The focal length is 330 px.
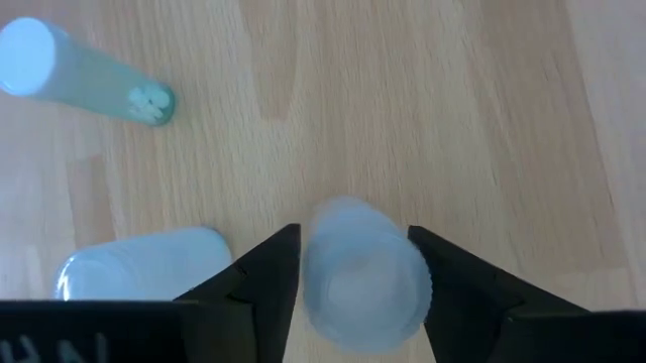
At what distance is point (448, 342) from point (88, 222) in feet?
0.61

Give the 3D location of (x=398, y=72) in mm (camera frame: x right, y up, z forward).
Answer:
(31, 49, 142)

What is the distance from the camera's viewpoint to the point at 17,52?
10.7 cm

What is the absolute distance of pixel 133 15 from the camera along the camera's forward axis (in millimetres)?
171

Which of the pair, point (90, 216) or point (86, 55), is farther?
point (90, 216)

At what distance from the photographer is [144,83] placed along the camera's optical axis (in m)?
0.15

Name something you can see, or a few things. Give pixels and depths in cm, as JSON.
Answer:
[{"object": "green-tinted bottle", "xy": [87, 74], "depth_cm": 11.6}]

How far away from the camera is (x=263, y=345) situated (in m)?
0.06

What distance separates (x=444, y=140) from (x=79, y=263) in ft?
0.46

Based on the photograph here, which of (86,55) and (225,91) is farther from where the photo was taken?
(225,91)

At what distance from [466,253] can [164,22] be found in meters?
0.18

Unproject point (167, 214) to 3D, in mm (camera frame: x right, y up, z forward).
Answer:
(-81, -15, 164)

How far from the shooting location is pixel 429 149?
0.14 m

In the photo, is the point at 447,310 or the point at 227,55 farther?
the point at 227,55

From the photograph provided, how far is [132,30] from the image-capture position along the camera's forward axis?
171 millimetres

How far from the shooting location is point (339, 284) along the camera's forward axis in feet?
0.26

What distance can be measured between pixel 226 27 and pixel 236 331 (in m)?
0.15

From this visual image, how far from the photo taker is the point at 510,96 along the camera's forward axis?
13.3 cm
